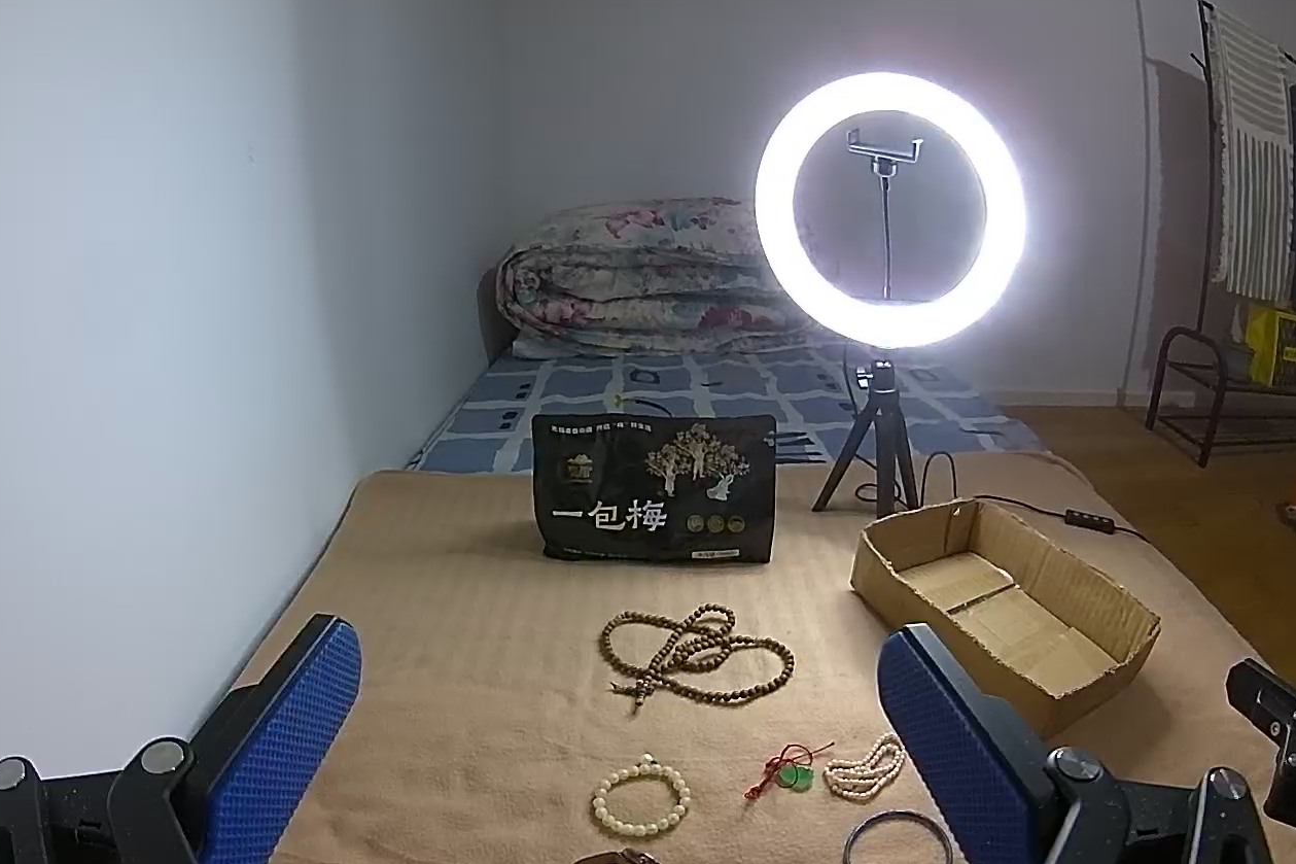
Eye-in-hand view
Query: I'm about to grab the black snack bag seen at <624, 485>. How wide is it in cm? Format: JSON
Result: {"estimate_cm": 14}
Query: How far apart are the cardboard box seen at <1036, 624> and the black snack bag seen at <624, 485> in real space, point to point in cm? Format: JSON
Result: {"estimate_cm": 42}
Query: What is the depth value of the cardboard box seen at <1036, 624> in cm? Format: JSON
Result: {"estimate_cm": 47}
